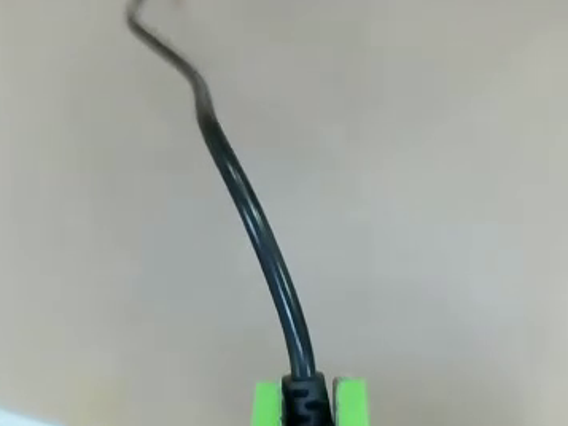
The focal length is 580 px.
Pixel <435, 180> sits 40.5 centimeters from the camera.
Of pixel <204, 8> and pixel <560, 409>, the lower depth value goes to pixel <560, 409>.
The segment joining pixel <204, 8> and pixel <435, 180> has a length of 22.9 centimeters.
The photo places pixel <169, 304> at a depth of 42.1 centimeters.
Measured from the camera, pixel <234, 53> is 43.9 centimeters away.
The distance from pixel <234, 53> to pixel <66, 194> is 17.6 centimeters.
